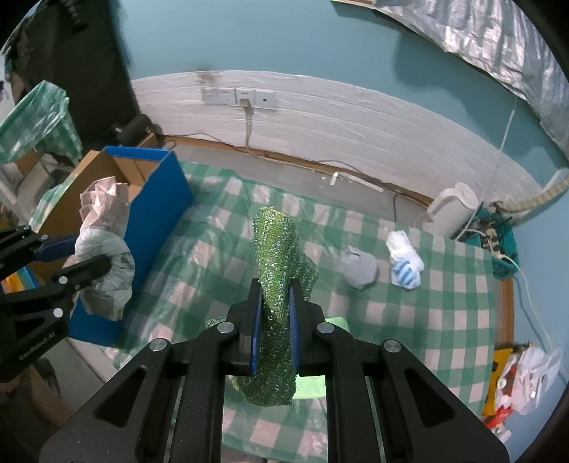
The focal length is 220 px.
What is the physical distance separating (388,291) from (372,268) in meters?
0.07

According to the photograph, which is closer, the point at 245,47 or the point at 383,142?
the point at 245,47

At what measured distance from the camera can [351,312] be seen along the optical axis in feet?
0.95

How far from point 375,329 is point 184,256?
1.000 feet

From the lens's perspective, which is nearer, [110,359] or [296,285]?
[296,285]

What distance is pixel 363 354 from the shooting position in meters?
0.06

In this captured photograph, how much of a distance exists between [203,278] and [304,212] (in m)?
0.19

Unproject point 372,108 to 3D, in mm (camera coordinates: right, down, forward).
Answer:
(340, -422, 624)

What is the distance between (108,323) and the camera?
0.735ft

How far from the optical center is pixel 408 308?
0.29m

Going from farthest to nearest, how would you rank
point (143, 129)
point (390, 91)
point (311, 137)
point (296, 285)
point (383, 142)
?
point (143, 129) → point (311, 137) → point (383, 142) → point (390, 91) → point (296, 285)

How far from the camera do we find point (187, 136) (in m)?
1.04

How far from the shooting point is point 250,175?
36.82 inches

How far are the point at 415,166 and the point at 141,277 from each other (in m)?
0.95

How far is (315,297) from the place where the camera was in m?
0.30

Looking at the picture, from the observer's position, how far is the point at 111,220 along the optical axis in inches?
5.62

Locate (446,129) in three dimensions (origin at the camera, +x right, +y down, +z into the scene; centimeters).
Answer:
(60.7, -35.7, 53.8)

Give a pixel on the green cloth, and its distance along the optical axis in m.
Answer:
(279, 271), 0.105 m
